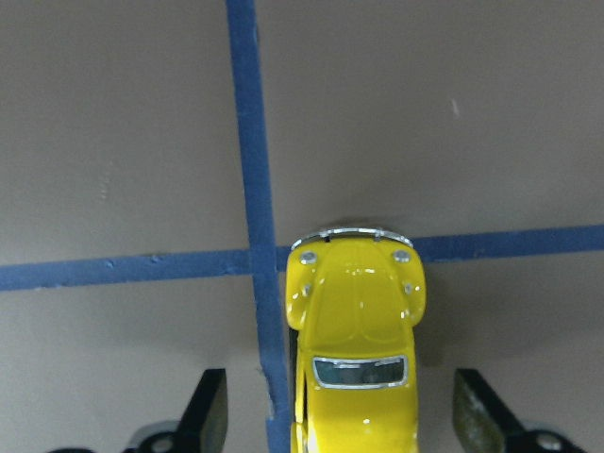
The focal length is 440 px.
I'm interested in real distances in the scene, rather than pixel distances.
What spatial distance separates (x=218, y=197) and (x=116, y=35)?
6.5 cm

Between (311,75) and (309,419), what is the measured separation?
0.113 metres

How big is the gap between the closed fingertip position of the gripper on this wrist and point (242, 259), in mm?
58

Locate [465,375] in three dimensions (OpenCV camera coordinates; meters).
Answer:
(0.052, 0.049, 0.142)

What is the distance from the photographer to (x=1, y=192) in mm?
156

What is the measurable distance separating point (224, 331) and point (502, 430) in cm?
9.8

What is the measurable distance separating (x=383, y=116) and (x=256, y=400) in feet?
0.386

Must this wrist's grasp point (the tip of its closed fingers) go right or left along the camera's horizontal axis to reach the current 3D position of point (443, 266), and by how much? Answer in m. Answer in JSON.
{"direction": "right", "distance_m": 0.040}

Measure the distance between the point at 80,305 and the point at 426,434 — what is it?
143 mm

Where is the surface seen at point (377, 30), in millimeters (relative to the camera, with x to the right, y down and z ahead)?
(25, -68, 151)

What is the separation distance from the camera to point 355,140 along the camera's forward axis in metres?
0.156

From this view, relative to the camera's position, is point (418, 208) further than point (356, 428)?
Yes

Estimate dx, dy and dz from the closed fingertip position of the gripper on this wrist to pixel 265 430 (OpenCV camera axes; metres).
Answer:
(-0.028, 0.022, 0.011)

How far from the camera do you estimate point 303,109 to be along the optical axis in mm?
154

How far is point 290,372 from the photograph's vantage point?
0.550 feet

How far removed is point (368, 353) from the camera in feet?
0.424

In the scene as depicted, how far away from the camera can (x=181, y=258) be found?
0.161 m

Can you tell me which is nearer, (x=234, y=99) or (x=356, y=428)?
(x=356, y=428)

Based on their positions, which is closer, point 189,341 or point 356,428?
point 356,428

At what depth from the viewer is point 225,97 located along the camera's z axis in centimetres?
15.3

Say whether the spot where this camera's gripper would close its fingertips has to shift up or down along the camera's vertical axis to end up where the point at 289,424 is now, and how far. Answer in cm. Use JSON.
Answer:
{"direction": "down", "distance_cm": 1.9}

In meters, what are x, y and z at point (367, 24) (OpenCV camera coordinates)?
(0.021, -0.070, 0.151)

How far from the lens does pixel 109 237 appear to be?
159 mm

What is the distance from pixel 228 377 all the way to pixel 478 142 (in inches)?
5.05

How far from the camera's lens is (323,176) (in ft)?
0.518
